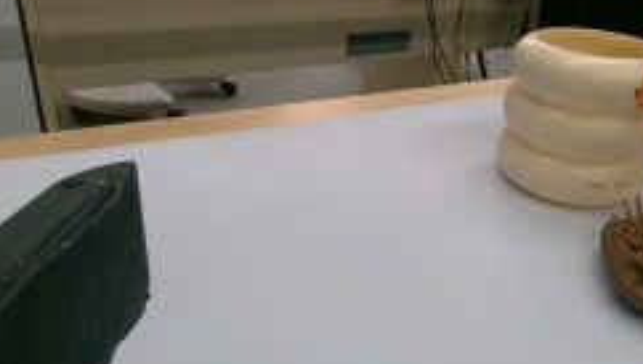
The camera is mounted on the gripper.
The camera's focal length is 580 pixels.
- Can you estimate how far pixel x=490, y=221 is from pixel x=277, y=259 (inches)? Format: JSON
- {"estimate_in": 5.2}
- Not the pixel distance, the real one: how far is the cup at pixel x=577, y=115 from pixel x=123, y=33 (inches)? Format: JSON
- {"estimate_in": 50.4}
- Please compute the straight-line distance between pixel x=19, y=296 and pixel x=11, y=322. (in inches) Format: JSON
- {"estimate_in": 0.1}
